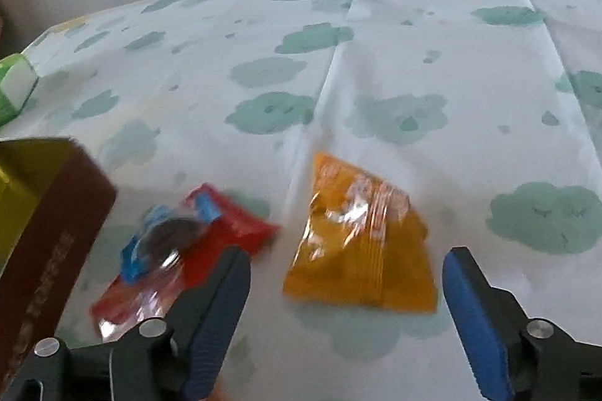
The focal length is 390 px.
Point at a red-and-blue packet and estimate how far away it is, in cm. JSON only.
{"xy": [194, 235], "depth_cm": 17.5}
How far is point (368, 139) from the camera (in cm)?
23.3
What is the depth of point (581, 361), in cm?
6.4
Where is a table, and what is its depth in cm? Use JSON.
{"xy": [560, 55], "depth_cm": 26.1}
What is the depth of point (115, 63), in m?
0.392
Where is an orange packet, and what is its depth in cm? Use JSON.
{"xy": [361, 247], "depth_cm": 15.3}
